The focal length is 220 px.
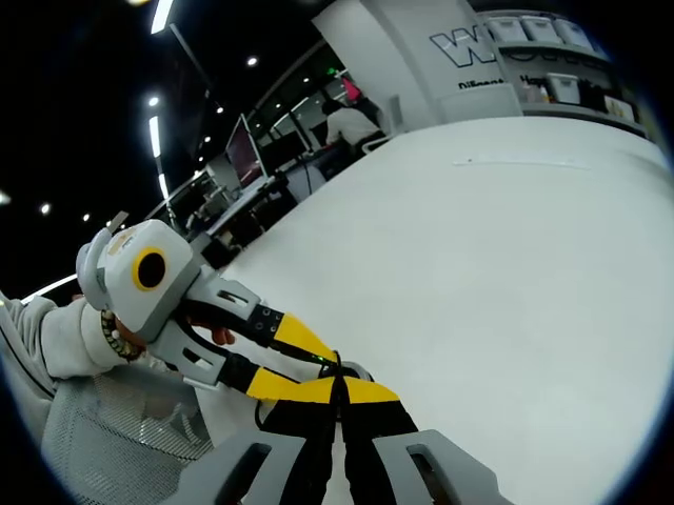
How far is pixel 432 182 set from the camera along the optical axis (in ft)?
1.162

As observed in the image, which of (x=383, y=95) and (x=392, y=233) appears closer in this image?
(x=392, y=233)

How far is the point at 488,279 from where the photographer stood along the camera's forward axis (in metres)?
0.161

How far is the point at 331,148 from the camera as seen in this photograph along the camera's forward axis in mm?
1911

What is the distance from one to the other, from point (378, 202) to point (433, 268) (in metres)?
0.220

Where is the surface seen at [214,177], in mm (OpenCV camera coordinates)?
(-2912, -2105, 4275)

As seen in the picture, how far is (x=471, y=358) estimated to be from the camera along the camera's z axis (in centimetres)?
12.3

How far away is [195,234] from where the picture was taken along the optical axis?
118.42 inches

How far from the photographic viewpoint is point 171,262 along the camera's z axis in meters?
0.116

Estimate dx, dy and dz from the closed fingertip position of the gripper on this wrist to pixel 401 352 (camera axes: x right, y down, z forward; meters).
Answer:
(0.043, 0.002, 0.030)

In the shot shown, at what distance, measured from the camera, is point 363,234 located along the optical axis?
0.324 m

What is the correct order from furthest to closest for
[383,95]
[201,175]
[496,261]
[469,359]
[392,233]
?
1. [201,175]
2. [383,95]
3. [392,233]
4. [496,261]
5. [469,359]

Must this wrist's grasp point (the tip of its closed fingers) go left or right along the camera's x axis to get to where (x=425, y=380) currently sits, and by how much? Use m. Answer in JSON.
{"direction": "right", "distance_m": 0.054}

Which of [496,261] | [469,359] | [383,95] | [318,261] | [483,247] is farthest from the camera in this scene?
[383,95]

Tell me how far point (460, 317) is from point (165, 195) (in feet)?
18.167

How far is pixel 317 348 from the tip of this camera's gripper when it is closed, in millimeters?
25

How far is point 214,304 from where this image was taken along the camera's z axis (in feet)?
0.467

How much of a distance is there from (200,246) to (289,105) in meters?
2.945

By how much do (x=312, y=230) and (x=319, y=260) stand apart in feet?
0.414

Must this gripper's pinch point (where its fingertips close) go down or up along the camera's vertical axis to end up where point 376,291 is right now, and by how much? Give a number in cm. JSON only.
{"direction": "up", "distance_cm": 3.8}

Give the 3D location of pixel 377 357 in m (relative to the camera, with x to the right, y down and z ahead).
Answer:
(0.029, 0.070, 0.163)

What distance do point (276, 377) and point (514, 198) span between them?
1.059 feet

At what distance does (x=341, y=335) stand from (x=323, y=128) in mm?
3423

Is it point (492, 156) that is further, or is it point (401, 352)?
point (492, 156)

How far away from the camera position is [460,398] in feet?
0.350

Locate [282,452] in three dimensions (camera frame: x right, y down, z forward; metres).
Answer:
(-0.016, 0.050, 0.044)

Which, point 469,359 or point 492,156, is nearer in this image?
point 469,359
